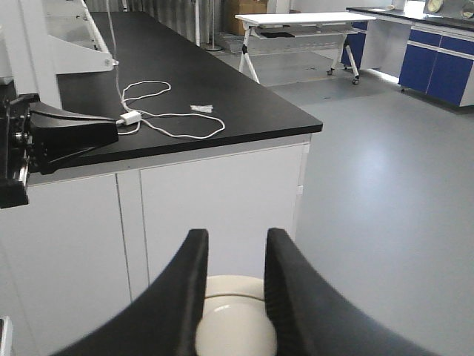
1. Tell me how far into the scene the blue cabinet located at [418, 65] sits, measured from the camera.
Around 374.9 centimetres.
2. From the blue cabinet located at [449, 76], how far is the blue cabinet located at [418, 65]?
Around 37.5 centimetres.
